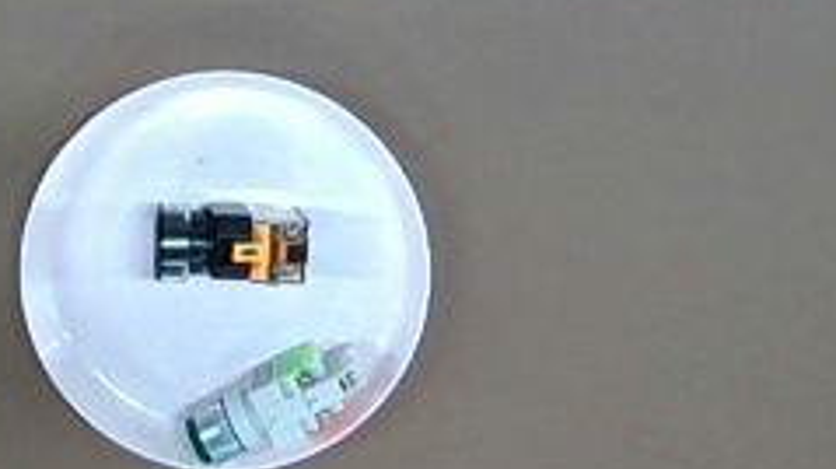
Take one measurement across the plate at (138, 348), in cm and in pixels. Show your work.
Physical size ≈ 18.4 cm
Edges: (22, 271), (428, 271)
Size in pixels = 428 - 22 = 406 px
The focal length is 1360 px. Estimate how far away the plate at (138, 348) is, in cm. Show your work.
Distance from the camera = focal length × physical size / size in pixels = 1360 × 18.4 / 406 = 61.6 cm
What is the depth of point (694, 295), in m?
0.637
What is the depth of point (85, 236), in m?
0.621
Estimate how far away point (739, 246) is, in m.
0.635
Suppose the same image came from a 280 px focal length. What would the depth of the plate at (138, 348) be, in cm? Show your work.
Distance from the camera = focal length × physical size / size in pixels = 280 × 18.4 / 406 = 12.7 cm
